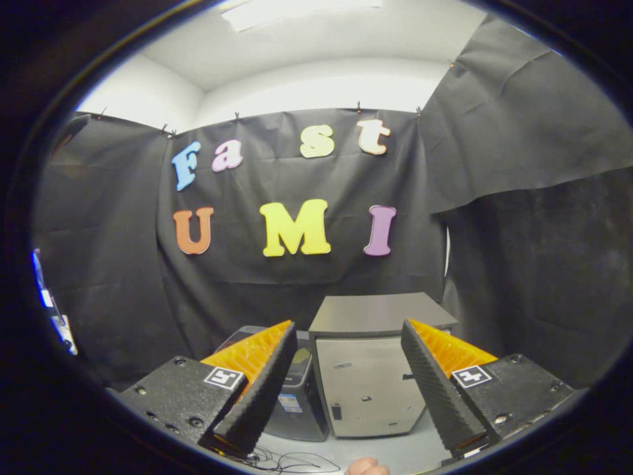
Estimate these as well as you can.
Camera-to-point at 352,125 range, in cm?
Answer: 112.9
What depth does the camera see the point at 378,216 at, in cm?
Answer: 107.4
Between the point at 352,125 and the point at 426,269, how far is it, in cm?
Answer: 107.2
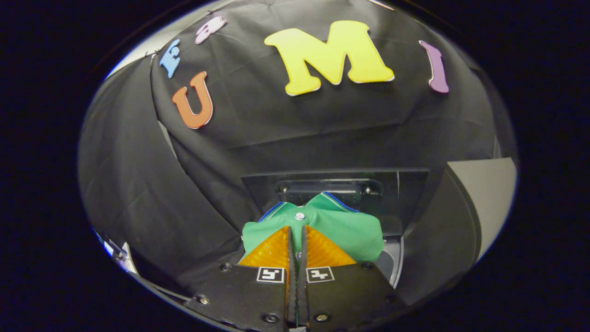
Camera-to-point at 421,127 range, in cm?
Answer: 39.7
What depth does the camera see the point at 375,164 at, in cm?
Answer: 53.8
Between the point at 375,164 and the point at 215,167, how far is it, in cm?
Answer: 79.4
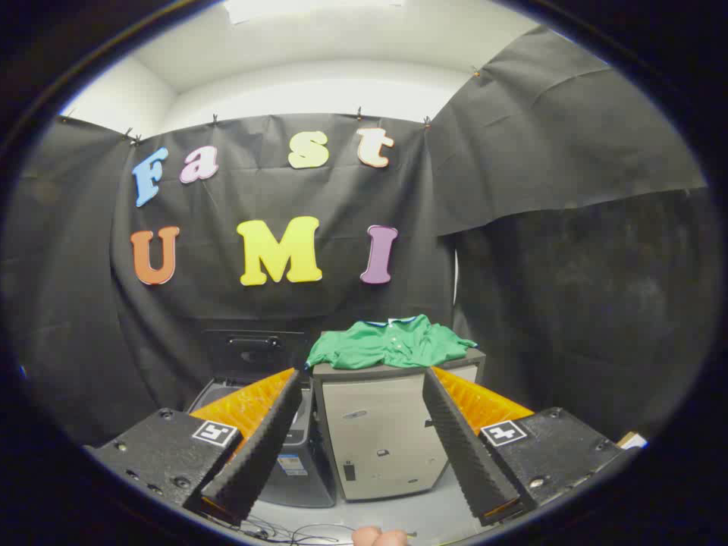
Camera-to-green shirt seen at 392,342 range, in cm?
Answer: 58.7
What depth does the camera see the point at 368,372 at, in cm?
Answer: 47.2
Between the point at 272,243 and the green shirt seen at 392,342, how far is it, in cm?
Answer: 71.3
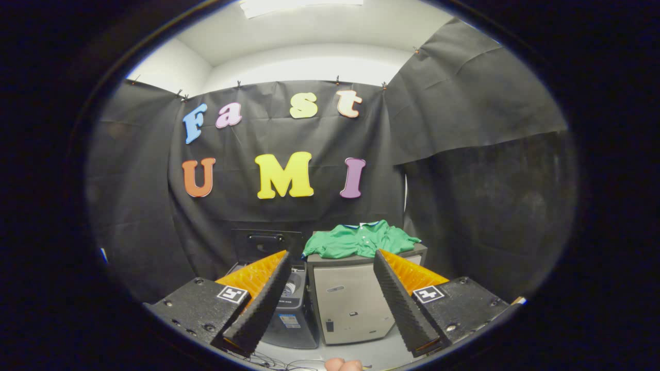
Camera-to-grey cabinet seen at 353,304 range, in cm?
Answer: 44.2
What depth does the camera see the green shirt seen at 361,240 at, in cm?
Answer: 55.8
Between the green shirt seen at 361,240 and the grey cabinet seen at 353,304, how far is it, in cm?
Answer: 28.7
